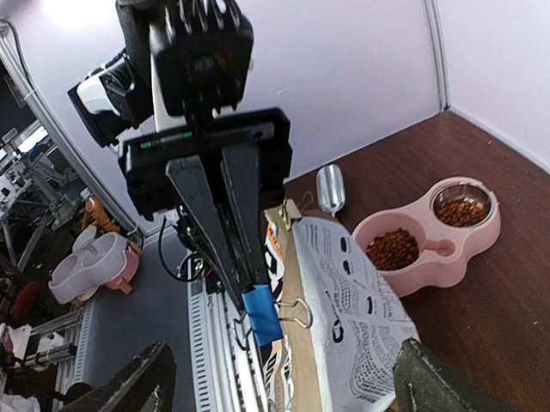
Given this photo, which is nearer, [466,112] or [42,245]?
[466,112]

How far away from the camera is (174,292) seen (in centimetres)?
60.7

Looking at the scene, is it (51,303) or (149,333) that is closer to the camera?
(149,333)

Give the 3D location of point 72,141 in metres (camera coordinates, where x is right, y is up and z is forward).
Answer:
(-0.527, 0.159, 0.603)

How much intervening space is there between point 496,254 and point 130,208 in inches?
34.35

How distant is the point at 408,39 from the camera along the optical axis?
25.90 inches

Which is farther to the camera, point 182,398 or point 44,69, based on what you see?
point 44,69

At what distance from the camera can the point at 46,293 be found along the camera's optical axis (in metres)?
2.16

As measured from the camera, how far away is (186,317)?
0.54 meters

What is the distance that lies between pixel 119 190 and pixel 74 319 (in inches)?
15.43

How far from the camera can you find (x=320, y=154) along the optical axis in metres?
0.80

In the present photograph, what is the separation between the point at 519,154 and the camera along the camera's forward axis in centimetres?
51.8

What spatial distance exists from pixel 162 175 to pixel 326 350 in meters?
0.14

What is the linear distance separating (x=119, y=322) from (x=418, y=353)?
708mm

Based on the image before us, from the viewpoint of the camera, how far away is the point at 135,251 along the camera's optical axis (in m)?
0.73

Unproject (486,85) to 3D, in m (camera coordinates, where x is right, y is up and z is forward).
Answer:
(0.528, 0.302, 0.571)

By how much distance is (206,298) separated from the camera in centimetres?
56.4

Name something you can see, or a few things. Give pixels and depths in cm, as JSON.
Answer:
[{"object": "pink double bowl", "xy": [447, 267], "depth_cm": 38.2}, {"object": "pet food", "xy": [394, 247], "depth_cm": 45.8}, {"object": "clip", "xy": [262, 317], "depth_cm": 11.6}]
